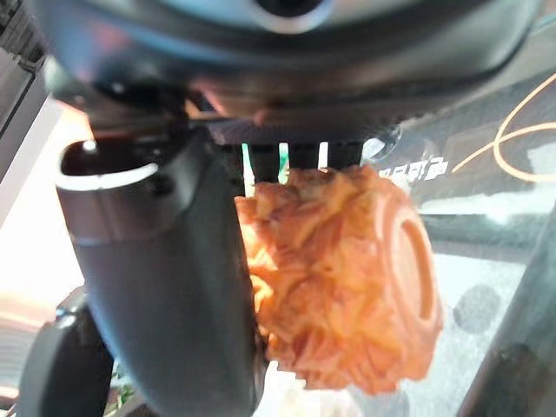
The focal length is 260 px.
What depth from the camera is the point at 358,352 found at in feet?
0.258

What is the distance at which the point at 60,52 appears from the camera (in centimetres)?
4.7

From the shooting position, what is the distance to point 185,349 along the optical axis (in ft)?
0.209

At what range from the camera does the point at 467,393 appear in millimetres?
194

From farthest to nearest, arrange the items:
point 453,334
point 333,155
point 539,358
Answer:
point 453,334
point 539,358
point 333,155

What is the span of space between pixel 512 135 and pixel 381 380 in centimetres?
28.5

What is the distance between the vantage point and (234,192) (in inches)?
4.33

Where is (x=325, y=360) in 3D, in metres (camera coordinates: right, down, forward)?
(0.015, 0.044, 0.079)

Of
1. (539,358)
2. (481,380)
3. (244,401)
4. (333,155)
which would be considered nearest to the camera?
(244,401)

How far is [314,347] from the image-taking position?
0.079 metres

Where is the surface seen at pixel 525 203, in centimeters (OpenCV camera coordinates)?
(20.6, -0.8, 21.3)

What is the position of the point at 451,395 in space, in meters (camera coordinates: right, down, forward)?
(0.139, 0.143, 0.203)

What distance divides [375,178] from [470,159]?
0.263 meters

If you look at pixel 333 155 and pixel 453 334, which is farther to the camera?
pixel 453 334

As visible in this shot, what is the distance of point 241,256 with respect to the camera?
72 mm

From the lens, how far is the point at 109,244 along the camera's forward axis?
0.050 m

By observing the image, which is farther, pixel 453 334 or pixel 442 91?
pixel 453 334

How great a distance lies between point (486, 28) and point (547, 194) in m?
0.238

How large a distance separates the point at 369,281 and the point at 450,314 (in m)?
0.210

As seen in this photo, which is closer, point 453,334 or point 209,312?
point 209,312

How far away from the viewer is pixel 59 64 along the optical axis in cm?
5.0

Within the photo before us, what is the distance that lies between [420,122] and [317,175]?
36.4 centimetres

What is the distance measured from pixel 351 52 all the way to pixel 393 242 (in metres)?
0.061
